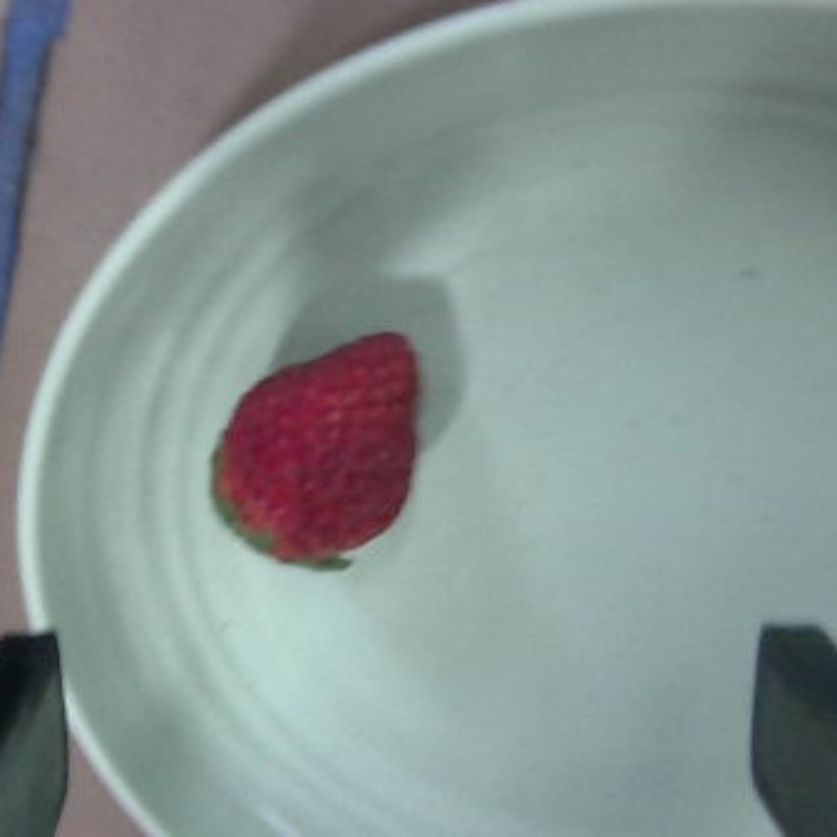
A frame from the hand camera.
left or right of the jaws: the plate at (731, 249)
right
gripper pushed 3 cm where it points... still short of the plate at (731, 249)? Return a boolean.
false
